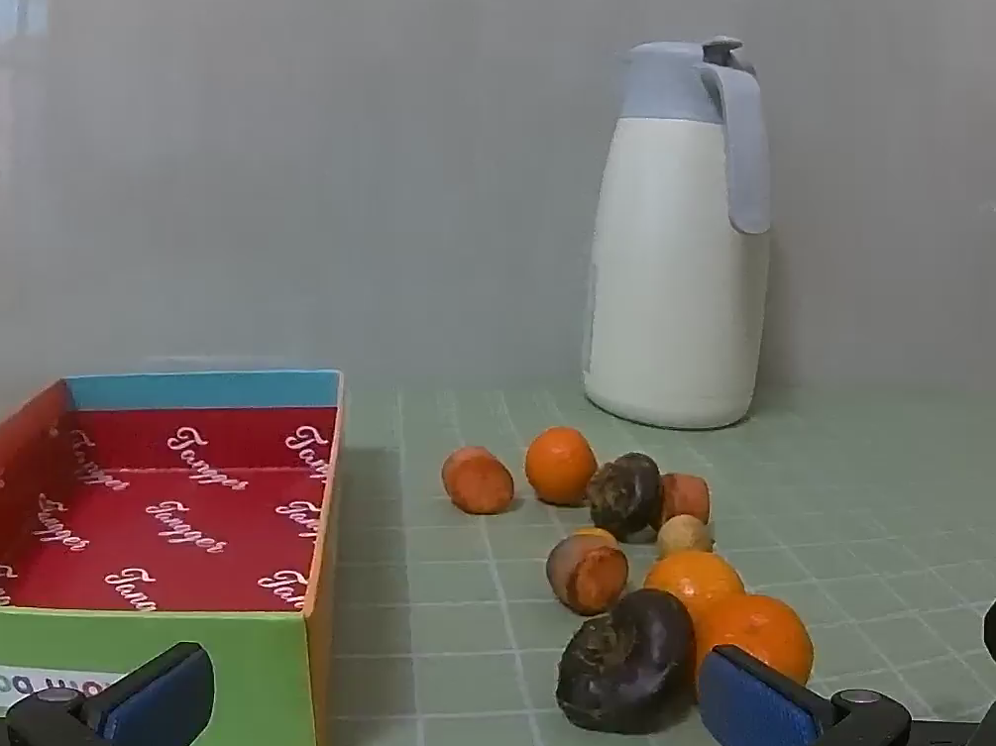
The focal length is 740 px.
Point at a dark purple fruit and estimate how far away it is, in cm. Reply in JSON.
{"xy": [626, 666], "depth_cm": 21.9}
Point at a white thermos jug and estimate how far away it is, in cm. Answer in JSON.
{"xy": [676, 304], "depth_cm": 45.9}
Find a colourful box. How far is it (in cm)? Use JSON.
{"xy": [131, 514], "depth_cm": 34.8}
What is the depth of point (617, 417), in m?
0.511
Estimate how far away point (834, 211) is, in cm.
56.4
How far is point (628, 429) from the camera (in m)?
0.495
